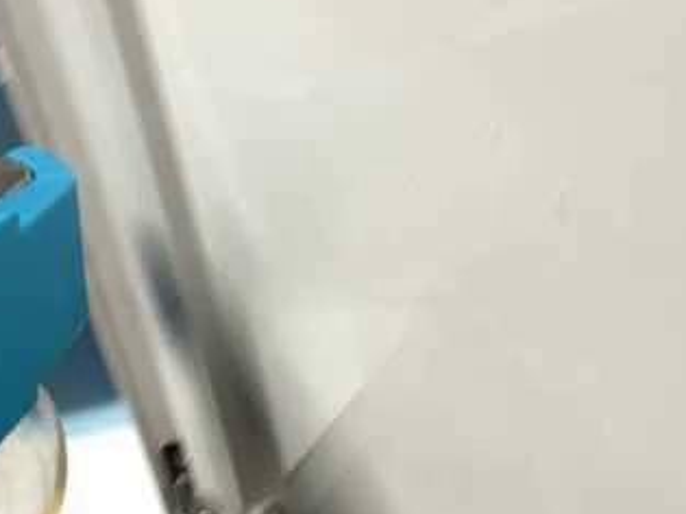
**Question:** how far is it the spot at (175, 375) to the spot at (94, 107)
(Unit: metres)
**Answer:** ~0.065 m

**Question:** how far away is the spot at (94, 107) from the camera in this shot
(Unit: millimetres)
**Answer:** ~209 mm

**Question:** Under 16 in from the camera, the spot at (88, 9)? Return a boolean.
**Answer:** True

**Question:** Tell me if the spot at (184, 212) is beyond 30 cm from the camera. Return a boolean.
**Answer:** False

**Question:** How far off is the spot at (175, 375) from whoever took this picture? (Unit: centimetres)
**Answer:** ~22.9 cm

